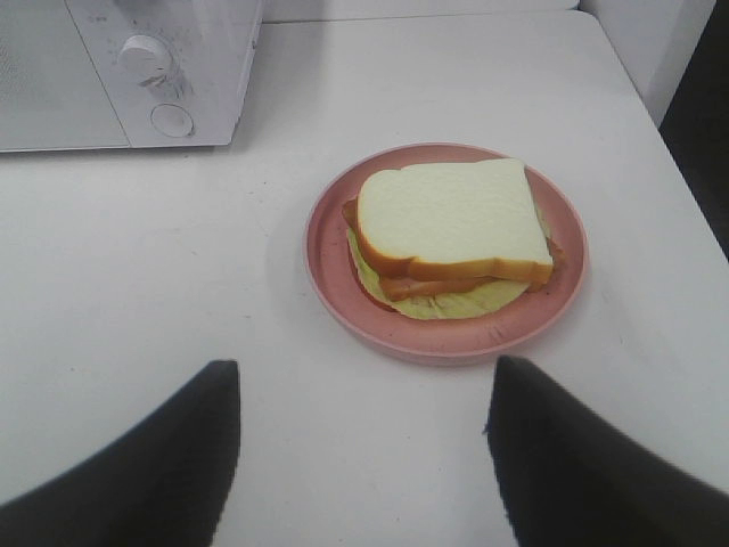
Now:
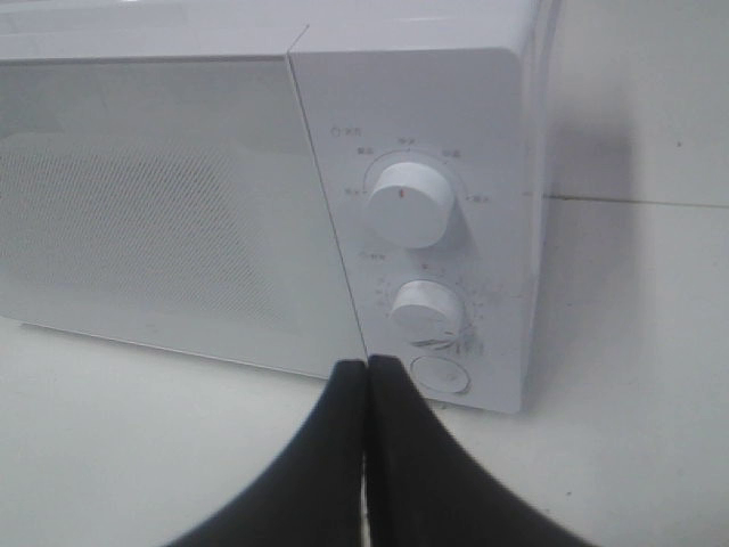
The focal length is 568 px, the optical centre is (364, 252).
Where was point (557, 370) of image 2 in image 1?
[264, 124]
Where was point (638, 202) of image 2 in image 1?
[327, 20]
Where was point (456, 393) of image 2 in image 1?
[187, 136]
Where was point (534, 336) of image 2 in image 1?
[250, 108]
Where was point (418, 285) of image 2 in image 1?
[134, 38]
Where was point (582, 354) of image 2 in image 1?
[281, 114]
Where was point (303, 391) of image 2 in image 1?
[75, 164]
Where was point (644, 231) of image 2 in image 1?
[328, 39]
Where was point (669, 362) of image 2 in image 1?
[333, 110]
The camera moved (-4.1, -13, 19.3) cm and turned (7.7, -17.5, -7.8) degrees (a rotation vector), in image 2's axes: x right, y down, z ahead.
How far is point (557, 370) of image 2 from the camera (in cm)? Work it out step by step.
In image 1: (264, 124)
Lens distortion: small
Without the rotation = (264, 124) rotated by (-7.7, 17.5, 7.8) degrees = (452, 203)
Parallax in y = 203 - 370 = -167 px
Pixels from centre = 203 - 252 = -49 px
Depth = (focal length * move down - pixels from centre * move ahead) / parallax = (568 * (-13) - (-49) * 19.3) / (-167) = (-7384 - (-945.7)) / (-167) = -6438.3 / (-167) = 38.6 cm
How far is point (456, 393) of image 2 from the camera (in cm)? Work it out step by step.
In image 1: (187, 136)
Lens distortion: small
Without the rotation = (187, 136) rotated by (-7.7, 17.5, 7.8) degrees = (378, 207)
Parallax in y = 207 - 393 = -186 px
Pixels from centre = 207 - 252 = -45 px
Depth = (focal length * move down - pixels from centre * move ahead) / parallax = (568 * (-13) - (-45) * 19.3) / (-186) = (-7384 - (-868.5)) / (-186) = -6515.5 / (-186) = 35.0 cm
